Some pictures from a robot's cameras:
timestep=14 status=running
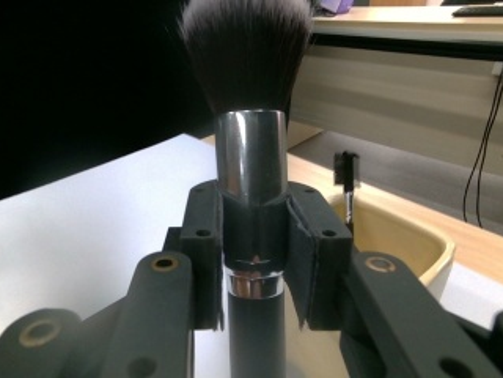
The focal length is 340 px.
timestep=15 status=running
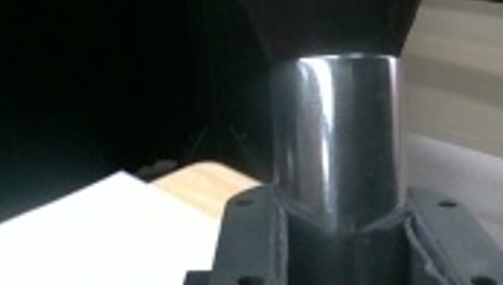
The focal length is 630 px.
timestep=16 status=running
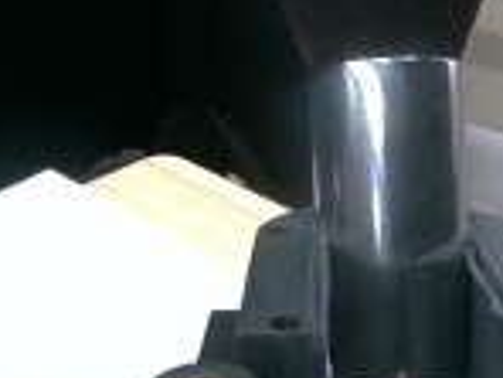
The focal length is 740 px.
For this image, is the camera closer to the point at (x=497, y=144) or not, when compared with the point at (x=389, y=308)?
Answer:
No.
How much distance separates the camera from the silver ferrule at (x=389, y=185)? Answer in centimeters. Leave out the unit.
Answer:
9.1
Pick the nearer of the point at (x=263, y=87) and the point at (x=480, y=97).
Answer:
point at (x=263, y=87)
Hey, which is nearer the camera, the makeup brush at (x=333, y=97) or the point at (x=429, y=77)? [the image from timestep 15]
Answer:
makeup brush at (x=333, y=97)
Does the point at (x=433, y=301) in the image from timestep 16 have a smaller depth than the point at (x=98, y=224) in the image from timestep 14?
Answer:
Yes.
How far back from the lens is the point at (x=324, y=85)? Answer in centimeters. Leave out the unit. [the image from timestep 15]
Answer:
9.2
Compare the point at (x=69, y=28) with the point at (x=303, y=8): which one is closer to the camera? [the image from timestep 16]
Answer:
point at (x=303, y=8)
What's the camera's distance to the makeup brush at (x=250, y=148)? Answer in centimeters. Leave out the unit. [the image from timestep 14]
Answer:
8.9
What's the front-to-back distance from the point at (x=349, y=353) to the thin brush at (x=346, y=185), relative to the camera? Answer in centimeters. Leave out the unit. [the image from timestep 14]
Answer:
16.7
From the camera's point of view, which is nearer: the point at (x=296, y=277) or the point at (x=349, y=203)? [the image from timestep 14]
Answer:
point at (x=296, y=277)
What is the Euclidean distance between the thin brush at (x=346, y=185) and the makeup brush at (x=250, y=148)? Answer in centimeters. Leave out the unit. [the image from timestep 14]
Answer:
16.2
